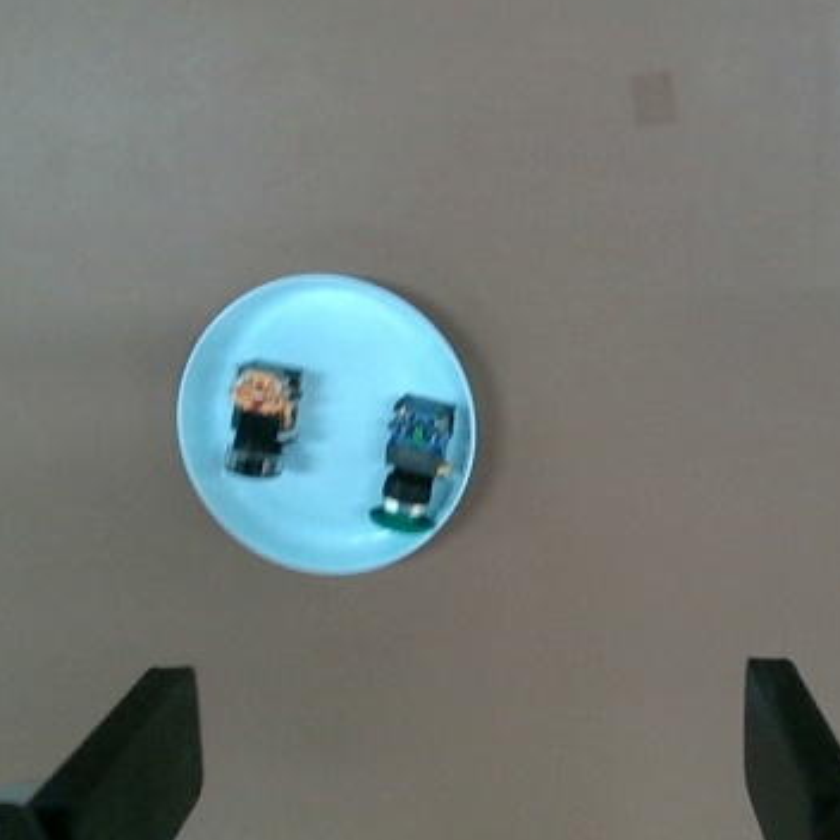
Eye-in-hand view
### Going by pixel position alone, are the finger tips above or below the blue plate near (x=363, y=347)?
below

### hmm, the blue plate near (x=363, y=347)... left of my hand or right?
left

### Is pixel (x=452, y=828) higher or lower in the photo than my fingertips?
lower

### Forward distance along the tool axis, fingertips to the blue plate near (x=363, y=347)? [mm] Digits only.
404

